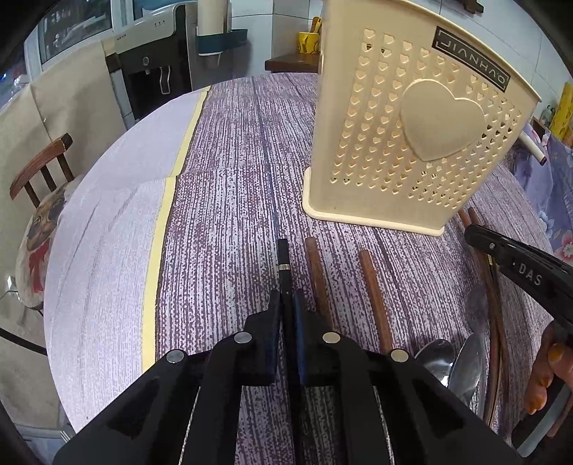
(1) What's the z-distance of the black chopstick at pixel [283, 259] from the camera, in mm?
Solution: Close to 137mm.
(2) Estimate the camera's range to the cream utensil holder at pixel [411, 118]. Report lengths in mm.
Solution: Maybe 86mm.
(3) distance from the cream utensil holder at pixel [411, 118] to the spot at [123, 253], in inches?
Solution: Straight line: 8.3in.
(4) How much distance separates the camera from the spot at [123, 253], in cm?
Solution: Maybe 13.8cm.
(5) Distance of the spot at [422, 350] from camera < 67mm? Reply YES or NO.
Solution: NO
